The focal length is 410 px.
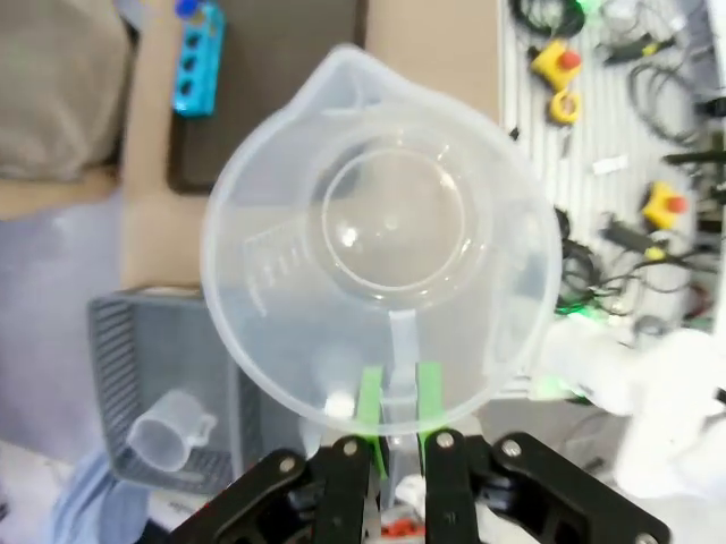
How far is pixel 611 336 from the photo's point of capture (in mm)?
662

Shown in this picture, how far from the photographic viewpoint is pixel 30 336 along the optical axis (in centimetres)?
154.6

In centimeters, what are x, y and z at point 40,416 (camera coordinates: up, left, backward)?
(-73.8, 174.2, -161.8)

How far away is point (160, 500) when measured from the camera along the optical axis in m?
1.65

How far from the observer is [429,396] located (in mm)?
120

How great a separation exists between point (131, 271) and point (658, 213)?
1.00m

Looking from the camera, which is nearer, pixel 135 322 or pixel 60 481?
pixel 135 322

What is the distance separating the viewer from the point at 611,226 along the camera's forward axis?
71.1 cm

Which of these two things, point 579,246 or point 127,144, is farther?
point 579,246

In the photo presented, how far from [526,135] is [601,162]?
0.16 meters

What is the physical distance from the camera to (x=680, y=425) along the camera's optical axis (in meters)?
0.42

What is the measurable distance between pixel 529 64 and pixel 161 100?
677 mm

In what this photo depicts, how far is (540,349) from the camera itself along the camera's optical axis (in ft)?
2.55

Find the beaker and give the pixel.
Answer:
[386, 227]

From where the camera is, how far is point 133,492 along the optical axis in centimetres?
125.7

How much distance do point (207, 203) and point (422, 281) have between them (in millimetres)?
490

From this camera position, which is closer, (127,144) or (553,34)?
(127,144)

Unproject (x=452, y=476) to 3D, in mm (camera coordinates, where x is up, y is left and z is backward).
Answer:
(-48, -21, -91)
